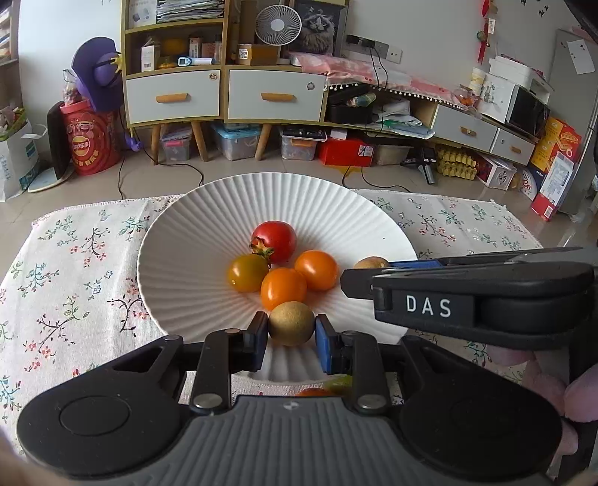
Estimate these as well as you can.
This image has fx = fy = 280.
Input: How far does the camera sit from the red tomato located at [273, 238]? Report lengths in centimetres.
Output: approximately 21.3 centimetres
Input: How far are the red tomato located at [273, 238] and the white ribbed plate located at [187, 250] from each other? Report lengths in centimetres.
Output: approximately 6.7 centimetres
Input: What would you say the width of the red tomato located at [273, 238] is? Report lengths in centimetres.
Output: approximately 3.5 centimetres
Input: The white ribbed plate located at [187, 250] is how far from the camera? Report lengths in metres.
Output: approximately 0.205 metres
